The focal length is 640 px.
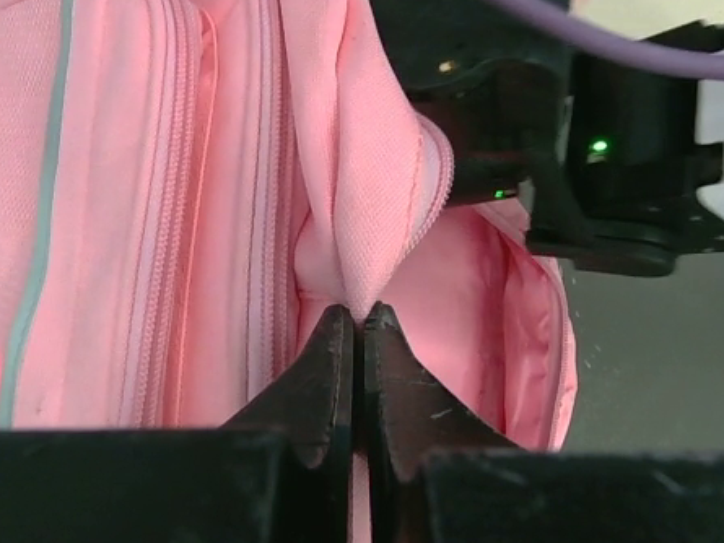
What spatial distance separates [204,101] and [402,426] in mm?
115

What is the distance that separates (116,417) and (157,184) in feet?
0.18

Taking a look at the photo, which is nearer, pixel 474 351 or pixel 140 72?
pixel 140 72

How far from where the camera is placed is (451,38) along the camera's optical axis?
0.564ft

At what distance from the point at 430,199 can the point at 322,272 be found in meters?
0.03

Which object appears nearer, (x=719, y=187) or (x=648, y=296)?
(x=719, y=187)

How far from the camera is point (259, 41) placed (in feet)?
0.52

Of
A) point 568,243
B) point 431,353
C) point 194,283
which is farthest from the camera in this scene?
point 431,353

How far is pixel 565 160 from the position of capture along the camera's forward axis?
0.23 meters

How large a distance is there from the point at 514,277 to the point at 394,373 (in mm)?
249

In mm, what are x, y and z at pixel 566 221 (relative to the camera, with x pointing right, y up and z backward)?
(73, 18, -225)

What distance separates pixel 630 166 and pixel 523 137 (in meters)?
0.04

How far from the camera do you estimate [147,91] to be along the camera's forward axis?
159mm

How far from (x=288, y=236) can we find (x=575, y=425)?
0.32 m

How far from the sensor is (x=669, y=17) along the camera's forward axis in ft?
1.51

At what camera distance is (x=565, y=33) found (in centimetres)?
16.3

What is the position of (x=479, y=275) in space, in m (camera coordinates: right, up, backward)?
(0.064, -0.002, -0.350)

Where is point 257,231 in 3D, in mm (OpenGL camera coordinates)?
(-25, 10, -153)

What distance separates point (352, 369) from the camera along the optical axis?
0.11 meters

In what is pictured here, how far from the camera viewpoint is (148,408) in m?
0.15

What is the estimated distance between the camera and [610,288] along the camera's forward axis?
1.402 ft

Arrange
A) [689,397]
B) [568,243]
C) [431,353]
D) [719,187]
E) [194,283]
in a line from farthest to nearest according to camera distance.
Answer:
[689,397] → [431,353] → [568,243] → [719,187] → [194,283]

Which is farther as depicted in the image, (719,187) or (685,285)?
(685,285)
